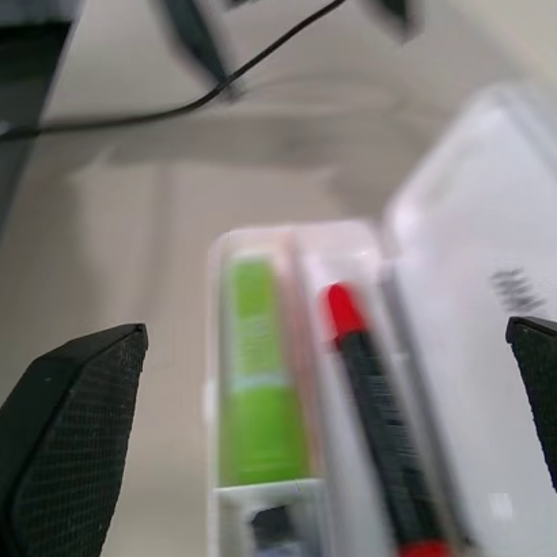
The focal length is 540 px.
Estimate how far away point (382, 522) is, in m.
0.19
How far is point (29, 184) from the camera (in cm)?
34.7
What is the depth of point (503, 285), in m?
0.20
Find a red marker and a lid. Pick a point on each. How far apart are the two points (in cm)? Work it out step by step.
Red marker: pixel (423, 548), depth: about 16.9 cm
Lid: pixel (556, 230), depth: about 18.2 cm
Difference in the image plane: about 11.4 cm
Depth difference = 18.2 - 16.9 = 1.3 cm
Total distance = sqrt(difference in the image plane^2 + depth difference^2) = sqrt(11.4^2 + 1.3^2) = 11.5 cm
